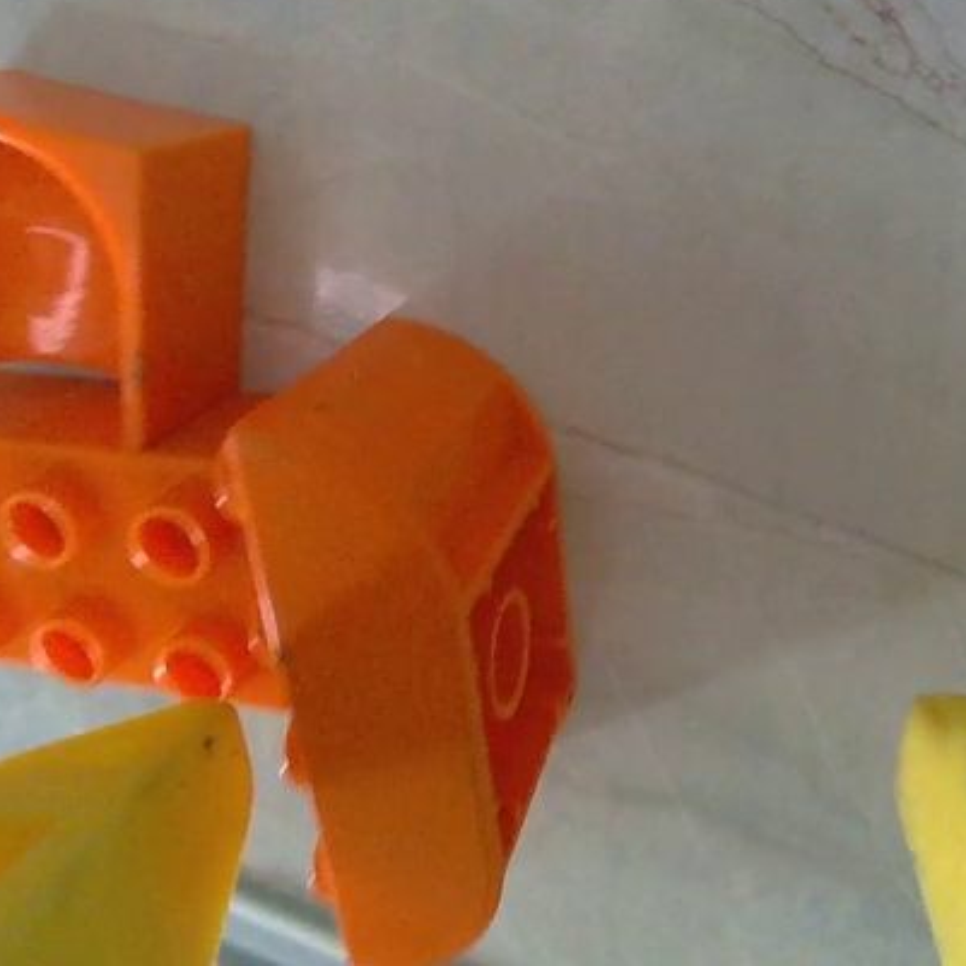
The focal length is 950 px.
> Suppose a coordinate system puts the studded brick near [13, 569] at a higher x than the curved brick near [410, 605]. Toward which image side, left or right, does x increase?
left
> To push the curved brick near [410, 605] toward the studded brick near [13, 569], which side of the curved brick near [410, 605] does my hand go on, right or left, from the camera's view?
right
